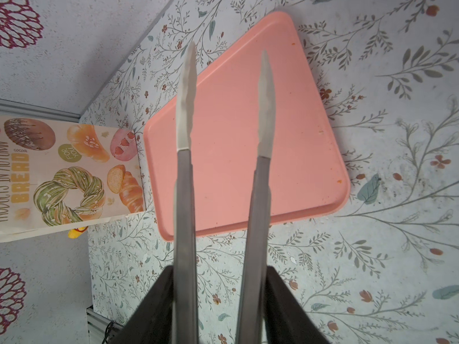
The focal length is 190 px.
**Question:** What forward distance along the gripper's pointing direction separates the fingertips from the pink tray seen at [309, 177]? [centimetres] A rough figure will do. Reply in plain English.
**Answer:** That'd be 16 cm.

**Question:** How far ahead, along the approach direction, is the round brown bun seen at [29, 133] from the gripper fingers? [centimetres] A rough figure will do. Reply in plain English.
**Answer:** Around 28 cm to go.

**Question:** Give me the side offset to the pink tray, measured from the fingertips. [centimetres] A rough figure will do. Reply in plain English.
**Answer:** From here, 12 cm to the right.

**Question:** Lateral shift needed to align the end effector with the round brown bun seen at [29, 133]? [centimetres] A rough figure will do. Reply in plain English.
**Answer:** Just about 34 cm to the left.

